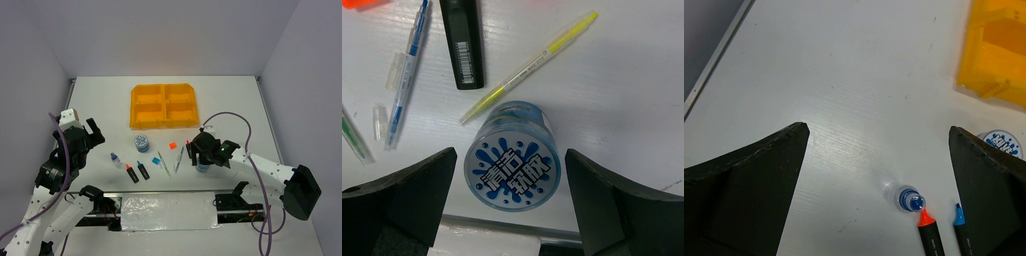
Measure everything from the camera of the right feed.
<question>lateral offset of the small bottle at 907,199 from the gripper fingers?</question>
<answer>Maybe 2.7 cm to the right.</answer>
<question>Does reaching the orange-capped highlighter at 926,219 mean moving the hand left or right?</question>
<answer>Right, that's it.</answer>
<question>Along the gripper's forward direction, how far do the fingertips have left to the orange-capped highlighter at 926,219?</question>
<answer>The orange-capped highlighter at 926,219 is 2.4 cm ahead.</answer>
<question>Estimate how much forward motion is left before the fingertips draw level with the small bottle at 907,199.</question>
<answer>1.2 cm or so.</answer>
